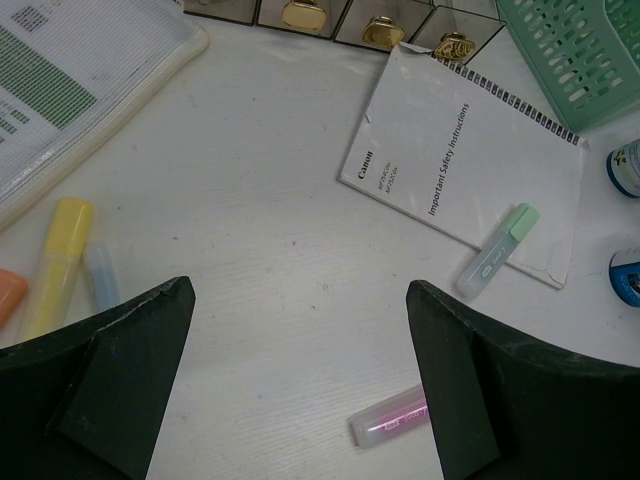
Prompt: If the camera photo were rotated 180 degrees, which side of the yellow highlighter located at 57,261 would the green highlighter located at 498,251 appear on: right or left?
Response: left

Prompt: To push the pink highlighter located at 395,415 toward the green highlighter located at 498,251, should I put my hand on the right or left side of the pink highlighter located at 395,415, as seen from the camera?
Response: left

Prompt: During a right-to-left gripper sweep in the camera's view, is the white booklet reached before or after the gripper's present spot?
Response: before

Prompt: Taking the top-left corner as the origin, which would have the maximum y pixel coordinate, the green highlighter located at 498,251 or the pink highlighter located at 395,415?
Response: the pink highlighter

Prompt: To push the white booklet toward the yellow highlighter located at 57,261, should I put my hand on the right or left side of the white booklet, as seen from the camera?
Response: right

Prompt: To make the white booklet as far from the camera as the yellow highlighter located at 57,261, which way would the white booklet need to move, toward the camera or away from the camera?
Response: toward the camera

